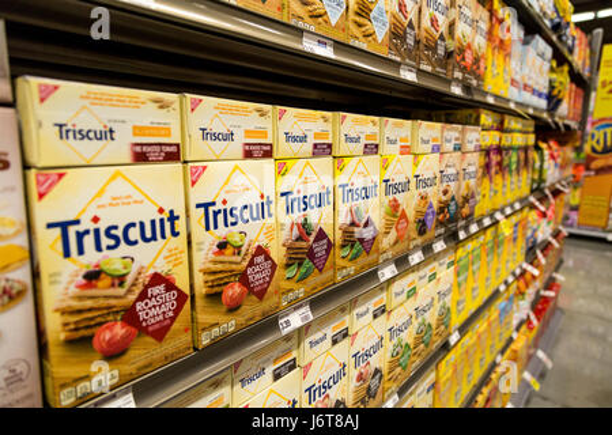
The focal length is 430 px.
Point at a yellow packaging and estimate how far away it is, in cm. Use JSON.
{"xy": [109, 275], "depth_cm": 35.9}
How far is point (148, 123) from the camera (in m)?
0.369
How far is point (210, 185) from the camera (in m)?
0.405
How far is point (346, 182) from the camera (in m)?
0.532
